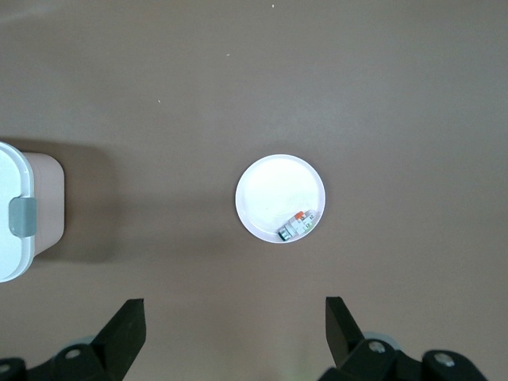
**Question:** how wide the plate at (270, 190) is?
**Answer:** approx. 0.185 metres

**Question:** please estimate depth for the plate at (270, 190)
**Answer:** approx. 0.639 metres

